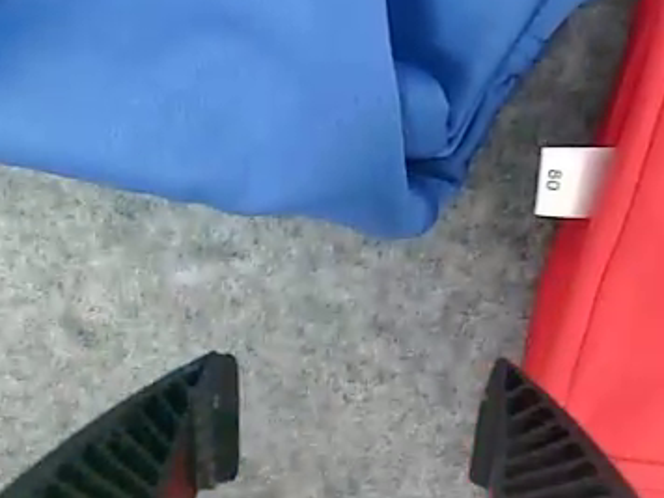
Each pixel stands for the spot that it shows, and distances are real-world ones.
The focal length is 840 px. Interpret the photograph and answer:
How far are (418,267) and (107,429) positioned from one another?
0.106 metres

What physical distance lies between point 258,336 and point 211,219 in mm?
31

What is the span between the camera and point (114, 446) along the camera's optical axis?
10.8 centimetres

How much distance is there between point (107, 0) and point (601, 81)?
10.9cm

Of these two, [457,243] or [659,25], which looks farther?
[457,243]

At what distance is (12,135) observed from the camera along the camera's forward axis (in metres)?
0.154

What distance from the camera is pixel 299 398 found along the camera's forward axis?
0.683 ft

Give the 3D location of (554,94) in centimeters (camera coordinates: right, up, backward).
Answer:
(5.0, 3.5, -19.2)

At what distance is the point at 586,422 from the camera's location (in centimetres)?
18.4

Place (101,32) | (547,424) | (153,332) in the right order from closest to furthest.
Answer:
(547,424), (101,32), (153,332)

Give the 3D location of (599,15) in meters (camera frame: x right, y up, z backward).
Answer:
(0.059, 0.051, -0.187)

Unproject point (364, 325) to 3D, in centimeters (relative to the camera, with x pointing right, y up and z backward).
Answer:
(0.8, -1.9, -20.4)

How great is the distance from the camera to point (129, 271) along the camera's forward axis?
0.633ft

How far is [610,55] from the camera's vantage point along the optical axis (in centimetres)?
19.0

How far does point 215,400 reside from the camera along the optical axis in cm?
12.1

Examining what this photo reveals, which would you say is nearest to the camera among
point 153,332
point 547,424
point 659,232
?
point 547,424

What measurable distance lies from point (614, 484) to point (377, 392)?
11.1cm

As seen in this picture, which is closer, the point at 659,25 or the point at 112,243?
the point at 659,25

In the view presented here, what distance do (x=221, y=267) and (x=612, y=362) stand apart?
89mm

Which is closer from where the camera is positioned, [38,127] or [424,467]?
[38,127]

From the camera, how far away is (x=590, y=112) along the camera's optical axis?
0.636 feet

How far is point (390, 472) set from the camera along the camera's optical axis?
0.716 feet
